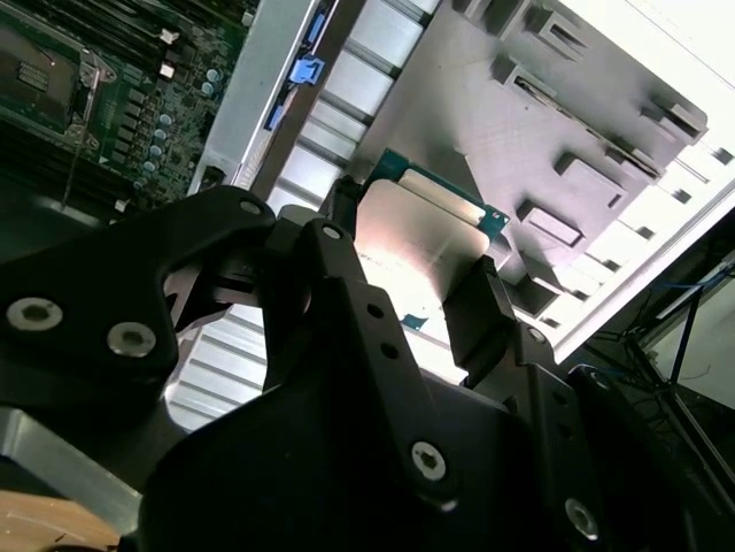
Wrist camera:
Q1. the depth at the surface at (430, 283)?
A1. approx. 0.151 m

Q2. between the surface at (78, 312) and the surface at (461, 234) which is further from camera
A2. the surface at (461, 234)

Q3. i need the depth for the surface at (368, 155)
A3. approx. 0.355 m

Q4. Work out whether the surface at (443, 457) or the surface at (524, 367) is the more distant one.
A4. the surface at (524, 367)

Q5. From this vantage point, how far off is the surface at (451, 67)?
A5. approx. 0.316 m

